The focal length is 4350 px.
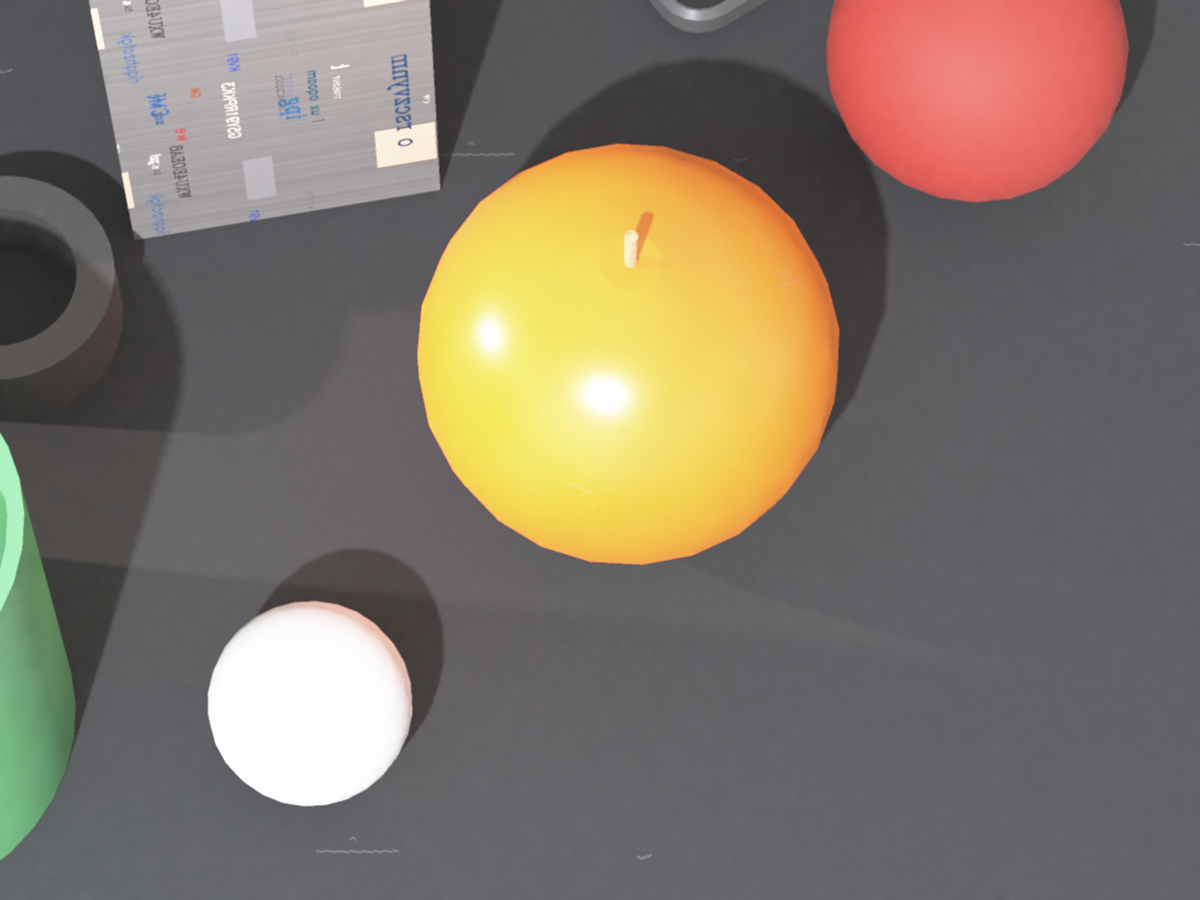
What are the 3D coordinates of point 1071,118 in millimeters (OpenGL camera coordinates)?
(96, 67, -886)

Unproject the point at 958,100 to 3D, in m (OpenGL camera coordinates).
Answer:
(0.072, 0.071, -0.879)

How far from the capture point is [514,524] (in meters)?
0.856

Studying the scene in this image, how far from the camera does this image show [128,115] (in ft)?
2.861

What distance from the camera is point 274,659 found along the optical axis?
83.5 centimetres

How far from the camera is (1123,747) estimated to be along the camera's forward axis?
0.870 m

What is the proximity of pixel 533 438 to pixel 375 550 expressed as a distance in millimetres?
69

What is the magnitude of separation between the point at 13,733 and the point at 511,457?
4.26 inches

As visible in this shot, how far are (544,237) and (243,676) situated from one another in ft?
0.336

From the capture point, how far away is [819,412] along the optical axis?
0.850m

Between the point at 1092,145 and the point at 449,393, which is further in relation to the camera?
the point at 1092,145

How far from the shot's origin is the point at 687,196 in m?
0.840

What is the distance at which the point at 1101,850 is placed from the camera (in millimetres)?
860

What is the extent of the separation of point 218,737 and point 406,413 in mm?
92

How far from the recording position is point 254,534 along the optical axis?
0.889m

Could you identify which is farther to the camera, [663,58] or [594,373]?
[663,58]

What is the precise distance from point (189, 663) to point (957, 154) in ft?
0.613

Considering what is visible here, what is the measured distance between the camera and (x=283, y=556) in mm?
887

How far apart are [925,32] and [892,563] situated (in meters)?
0.108

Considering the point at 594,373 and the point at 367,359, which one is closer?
the point at 594,373

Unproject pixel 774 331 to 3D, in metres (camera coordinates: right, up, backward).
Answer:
(0.033, 0.023, -0.834)
